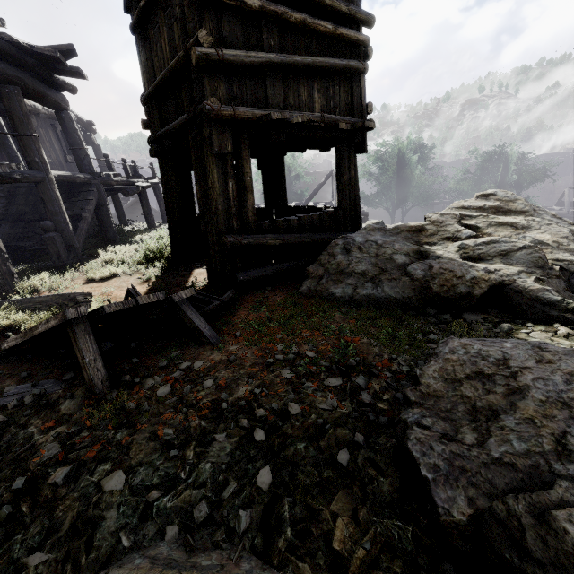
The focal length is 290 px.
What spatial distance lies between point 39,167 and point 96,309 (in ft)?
21.8

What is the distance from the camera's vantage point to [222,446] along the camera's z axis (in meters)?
2.20

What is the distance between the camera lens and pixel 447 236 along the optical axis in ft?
15.9

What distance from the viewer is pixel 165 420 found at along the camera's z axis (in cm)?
248

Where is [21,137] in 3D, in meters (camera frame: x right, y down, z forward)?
(-6.30, -3.54, 6.80)

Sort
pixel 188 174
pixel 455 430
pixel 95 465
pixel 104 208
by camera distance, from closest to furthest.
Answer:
pixel 455 430 < pixel 95 465 < pixel 188 174 < pixel 104 208

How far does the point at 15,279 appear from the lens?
230 inches

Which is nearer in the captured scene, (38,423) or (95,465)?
(95,465)

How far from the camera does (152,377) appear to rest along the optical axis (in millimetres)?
3027

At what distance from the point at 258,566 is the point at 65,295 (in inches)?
182

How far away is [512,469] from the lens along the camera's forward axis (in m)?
1.35

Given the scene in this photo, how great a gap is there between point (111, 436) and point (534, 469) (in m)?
2.84

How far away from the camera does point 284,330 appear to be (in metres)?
3.63

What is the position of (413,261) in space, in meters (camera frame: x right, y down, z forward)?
(1.98, -0.40, 4.51)

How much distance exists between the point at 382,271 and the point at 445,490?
346cm

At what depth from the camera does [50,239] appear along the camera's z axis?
720 centimetres

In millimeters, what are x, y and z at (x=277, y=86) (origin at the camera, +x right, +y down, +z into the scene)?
(-163, -3473, 4973)

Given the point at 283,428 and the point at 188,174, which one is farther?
the point at 188,174

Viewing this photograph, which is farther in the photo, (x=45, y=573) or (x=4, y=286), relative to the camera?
(x=4, y=286)

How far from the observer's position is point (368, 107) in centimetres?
615

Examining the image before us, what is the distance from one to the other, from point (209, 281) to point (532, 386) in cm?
492

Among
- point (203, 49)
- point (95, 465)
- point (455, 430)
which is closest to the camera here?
point (455, 430)

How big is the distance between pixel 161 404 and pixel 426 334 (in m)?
2.99
